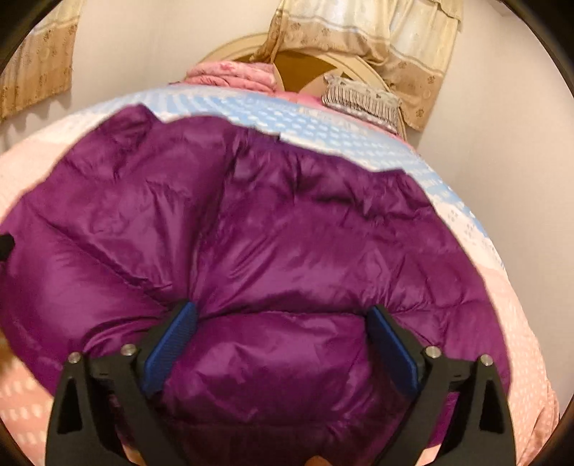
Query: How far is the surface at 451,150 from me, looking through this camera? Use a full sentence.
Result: Seen from the camera, the surface at 451,150 lies at a depth of 54.0 inches.
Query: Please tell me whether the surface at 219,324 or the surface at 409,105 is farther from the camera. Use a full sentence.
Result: When the surface at 219,324 and the surface at 409,105 are compared by camera distance, the farther is the surface at 409,105.
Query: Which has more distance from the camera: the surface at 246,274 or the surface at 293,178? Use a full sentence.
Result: Of the two, the surface at 293,178 and the surface at 246,274, the farther is the surface at 293,178.
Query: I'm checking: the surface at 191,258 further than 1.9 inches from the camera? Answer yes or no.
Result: yes
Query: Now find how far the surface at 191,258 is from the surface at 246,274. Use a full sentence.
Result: As the crow flies, the surface at 246,274 to the surface at 191,258 is 1.3 inches.
